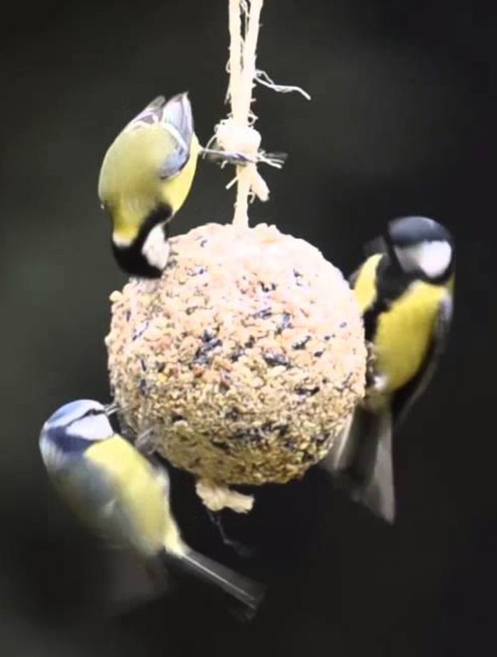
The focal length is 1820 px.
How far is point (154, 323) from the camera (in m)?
0.734
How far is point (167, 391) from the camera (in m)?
0.731
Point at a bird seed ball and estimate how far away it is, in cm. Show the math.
Pixel: (238, 355)
Edges: (197, 228), (280, 481)
Size in pixels = √((280 - 197)² + (481 - 228)²) = 266 px
Real size ≈ 10.8 cm
Depth = focal length · real size / size in pixels = 1820 · 10.8 / 266 = 73.9 cm
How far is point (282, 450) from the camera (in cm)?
74.5
